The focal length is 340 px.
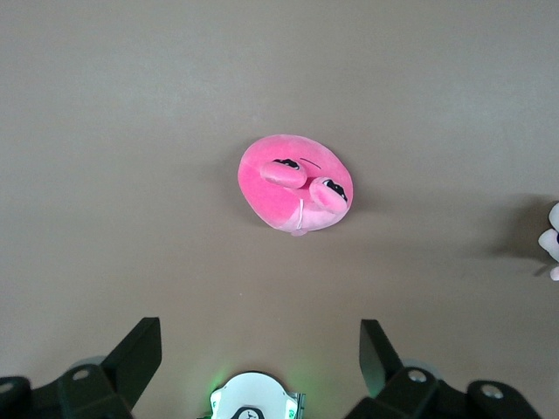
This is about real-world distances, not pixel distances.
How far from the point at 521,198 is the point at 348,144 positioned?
312 millimetres

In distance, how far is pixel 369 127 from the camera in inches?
22.37

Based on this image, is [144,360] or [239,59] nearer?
[144,360]

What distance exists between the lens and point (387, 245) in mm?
612

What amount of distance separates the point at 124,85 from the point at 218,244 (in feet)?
1.063

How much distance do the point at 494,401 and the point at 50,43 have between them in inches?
29.24

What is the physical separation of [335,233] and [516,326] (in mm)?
386

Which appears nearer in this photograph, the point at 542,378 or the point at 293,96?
the point at 293,96

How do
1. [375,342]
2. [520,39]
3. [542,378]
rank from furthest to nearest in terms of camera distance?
[542,378] > [520,39] > [375,342]

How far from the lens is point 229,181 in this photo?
60.5 centimetres

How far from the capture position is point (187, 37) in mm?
555

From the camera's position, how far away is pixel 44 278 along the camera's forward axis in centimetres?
67.6

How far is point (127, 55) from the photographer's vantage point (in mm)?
568

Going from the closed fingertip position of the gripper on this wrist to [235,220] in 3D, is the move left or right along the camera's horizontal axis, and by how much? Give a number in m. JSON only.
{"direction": "left", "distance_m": 0.075}

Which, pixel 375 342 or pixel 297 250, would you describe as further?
pixel 297 250

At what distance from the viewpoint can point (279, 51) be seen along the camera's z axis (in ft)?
1.806

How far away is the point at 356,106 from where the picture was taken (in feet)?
1.844

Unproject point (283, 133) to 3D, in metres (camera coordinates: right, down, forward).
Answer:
(0.002, -0.136, 0.580)

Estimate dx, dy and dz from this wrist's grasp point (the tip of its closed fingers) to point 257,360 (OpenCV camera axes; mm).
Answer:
(-40, 236, 520)

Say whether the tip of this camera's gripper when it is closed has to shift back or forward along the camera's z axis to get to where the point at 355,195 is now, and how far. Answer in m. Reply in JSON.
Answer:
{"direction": "forward", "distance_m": 0.432}

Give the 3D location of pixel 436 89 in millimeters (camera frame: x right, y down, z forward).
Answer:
(251, -202, 547)

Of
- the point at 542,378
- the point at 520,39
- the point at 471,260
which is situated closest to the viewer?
the point at 520,39

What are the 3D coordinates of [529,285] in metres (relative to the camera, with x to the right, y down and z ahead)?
(0.451, 0.132, 0.611)

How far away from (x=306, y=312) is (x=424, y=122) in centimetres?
40.2

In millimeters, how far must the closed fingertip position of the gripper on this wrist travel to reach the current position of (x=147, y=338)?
53

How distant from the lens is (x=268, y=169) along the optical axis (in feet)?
1.454

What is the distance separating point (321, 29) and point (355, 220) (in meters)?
0.322
